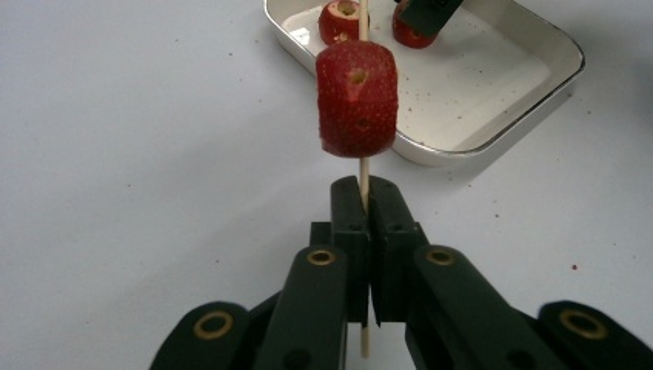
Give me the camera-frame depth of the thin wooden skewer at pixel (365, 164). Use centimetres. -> About 8.8 centimetres.
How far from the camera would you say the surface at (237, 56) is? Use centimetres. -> About 18.8 centimetres.
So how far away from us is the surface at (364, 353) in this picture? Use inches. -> About 3.5 inches.
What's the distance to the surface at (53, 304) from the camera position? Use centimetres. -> About 11.2 centimetres.
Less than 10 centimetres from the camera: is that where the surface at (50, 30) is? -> No.
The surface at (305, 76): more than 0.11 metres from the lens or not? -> Yes.
